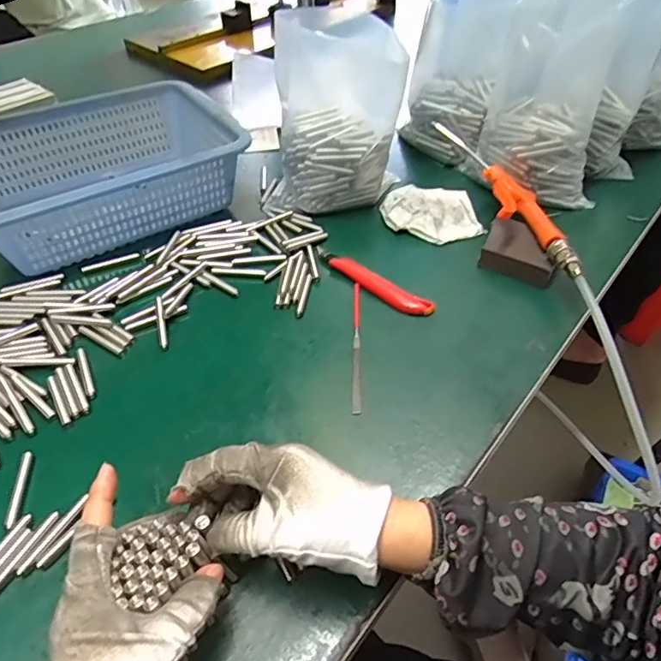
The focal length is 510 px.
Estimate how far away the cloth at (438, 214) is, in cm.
62.3
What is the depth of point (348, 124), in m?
0.556
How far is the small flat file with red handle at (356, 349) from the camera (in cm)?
48.2
